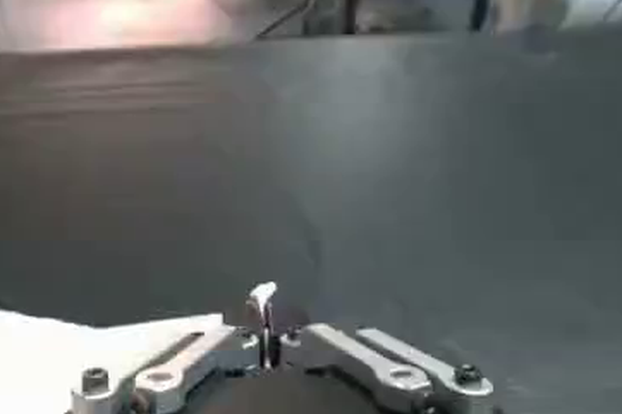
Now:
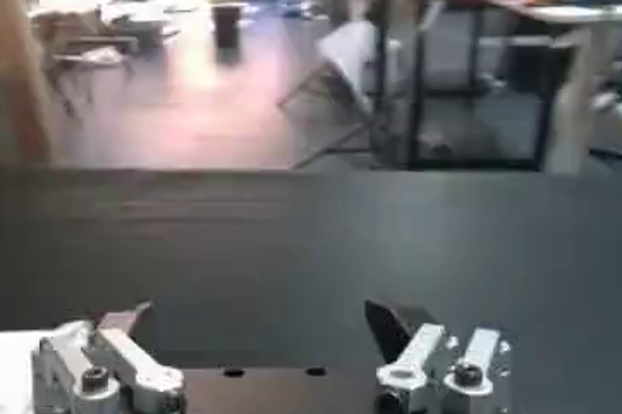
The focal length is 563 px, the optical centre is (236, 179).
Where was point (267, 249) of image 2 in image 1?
[182, 146]
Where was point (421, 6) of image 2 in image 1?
out of view
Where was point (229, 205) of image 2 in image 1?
[131, 90]
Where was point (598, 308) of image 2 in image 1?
out of view
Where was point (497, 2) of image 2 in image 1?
out of view
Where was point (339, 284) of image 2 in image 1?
[284, 187]
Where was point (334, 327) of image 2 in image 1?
[280, 251]
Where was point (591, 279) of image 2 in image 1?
[619, 155]
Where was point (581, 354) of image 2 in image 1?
out of view
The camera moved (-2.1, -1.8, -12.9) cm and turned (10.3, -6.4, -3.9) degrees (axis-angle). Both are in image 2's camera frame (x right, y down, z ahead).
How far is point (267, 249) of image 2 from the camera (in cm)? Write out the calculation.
Match in image 1: (182, 146)
Lens distortion: small
Corrected for the turn = (182, 146) rotated by (-10.3, 6.4, 3.9) degrees = (244, 246)
Shift in x = 244 - 267 = -23 px
Pixels from centre = 244 - 236 = 8 px
Depth = (focal length · move right - pixels from centre · move ahead) / shift = (563 · (-2.1) - 8 · (-12.9)) / (-23) = (-1182.3 - (-103.2)) / (-23) = -1079.1 / (-23) = 46.9 cm
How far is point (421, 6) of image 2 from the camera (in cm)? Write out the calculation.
Match in image 1: out of view, so can't triangulate
Estimated depth ≈ 206.1 cm
